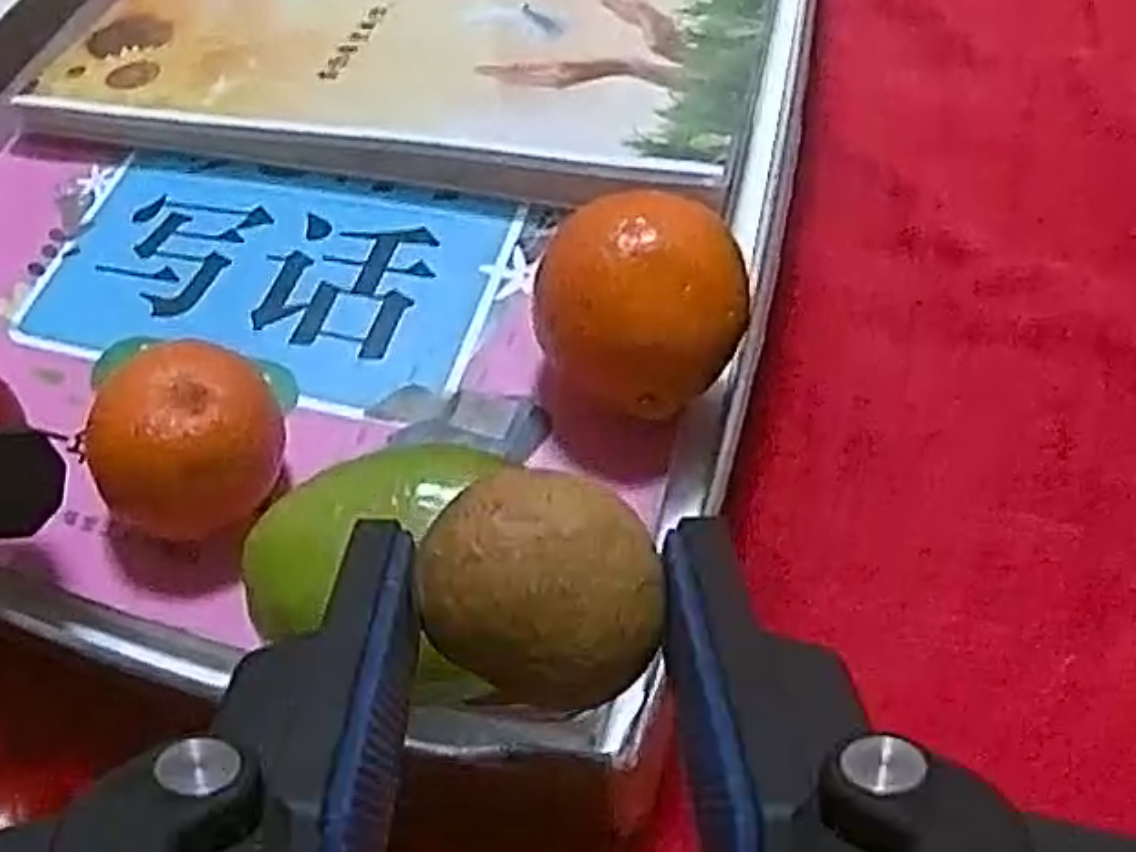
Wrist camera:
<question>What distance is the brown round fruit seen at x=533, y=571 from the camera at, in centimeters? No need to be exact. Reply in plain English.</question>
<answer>In this image, the depth of the brown round fruit seen at x=533, y=571 is roughly 11cm.</answer>
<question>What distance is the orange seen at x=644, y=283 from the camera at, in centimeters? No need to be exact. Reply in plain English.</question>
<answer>In this image, the depth of the orange seen at x=644, y=283 is roughly 20cm.</answer>
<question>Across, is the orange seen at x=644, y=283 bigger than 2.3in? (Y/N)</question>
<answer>N</answer>
